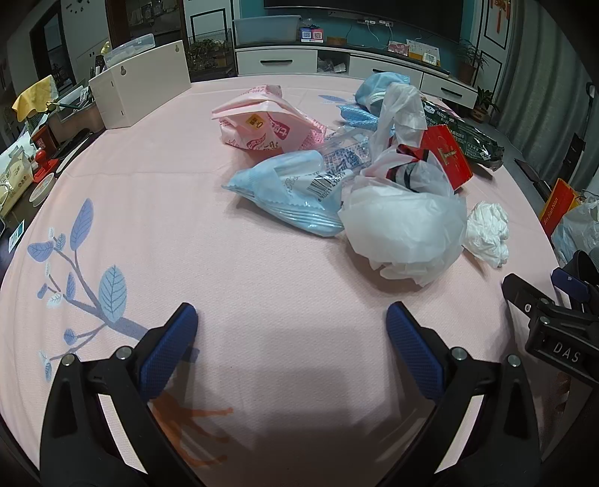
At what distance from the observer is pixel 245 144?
0.157 metres

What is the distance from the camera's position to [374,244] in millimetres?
95

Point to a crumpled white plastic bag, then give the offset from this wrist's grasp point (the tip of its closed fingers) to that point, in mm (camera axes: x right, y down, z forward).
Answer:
[404,225], offset (47, -41, -45)

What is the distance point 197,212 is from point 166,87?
1.154 ft

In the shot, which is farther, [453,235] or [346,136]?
[346,136]

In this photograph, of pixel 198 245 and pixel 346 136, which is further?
pixel 346 136

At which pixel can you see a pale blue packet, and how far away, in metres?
(285,191), 0.136 metres

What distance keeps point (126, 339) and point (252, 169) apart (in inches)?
5.09

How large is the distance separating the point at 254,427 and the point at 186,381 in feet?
0.130

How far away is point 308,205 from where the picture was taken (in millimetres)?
137

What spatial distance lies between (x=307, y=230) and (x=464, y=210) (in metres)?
0.093

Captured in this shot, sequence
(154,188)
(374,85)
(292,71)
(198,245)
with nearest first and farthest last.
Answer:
(198,245) → (154,188) → (374,85) → (292,71)

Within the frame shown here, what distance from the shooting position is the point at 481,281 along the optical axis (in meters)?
0.116

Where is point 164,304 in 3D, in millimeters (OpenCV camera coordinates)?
(-71, 36, 113)

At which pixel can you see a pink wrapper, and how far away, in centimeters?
[262, 124], 13.7 centimeters

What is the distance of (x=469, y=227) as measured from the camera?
12.1 centimetres

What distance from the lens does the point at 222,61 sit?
1.332 m

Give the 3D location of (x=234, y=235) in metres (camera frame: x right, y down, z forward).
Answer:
(-0.035, -0.004, 0.141)

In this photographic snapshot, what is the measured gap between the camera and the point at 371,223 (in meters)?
0.095

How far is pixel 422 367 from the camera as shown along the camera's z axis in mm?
66
